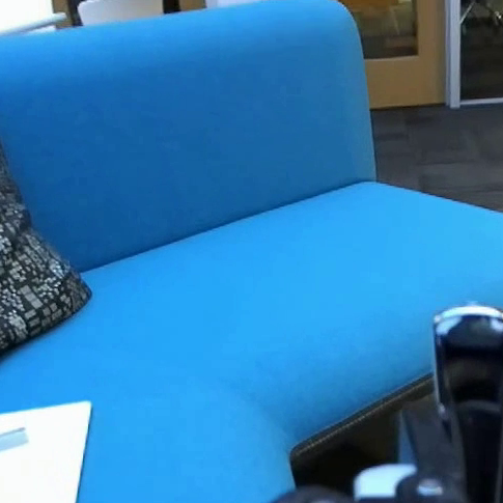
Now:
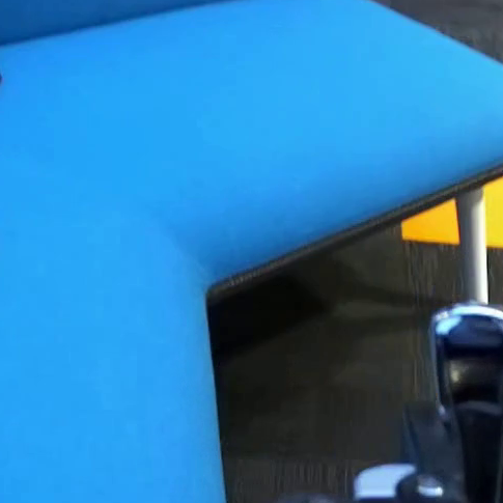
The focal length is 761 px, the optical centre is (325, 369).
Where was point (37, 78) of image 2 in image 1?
[125, 289]
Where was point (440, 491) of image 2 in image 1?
on the gripper
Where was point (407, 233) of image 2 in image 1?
hidden
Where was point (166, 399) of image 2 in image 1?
out of view
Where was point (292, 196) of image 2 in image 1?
[361, 358]
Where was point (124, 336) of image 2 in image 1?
[221, 493]
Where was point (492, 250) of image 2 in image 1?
out of view
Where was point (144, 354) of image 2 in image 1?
out of view
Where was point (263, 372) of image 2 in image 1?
out of view
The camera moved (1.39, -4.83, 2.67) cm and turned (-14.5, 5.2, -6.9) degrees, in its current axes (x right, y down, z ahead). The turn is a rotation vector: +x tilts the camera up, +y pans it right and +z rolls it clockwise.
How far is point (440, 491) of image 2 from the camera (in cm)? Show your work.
Match in image 1: it moves with the camera, so can't triangulate
Depth ≈ 12.7 cm
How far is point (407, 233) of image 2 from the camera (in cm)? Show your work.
Match in image 1: hidden, so can't triangulate
Depth ≈ 158.9 cm
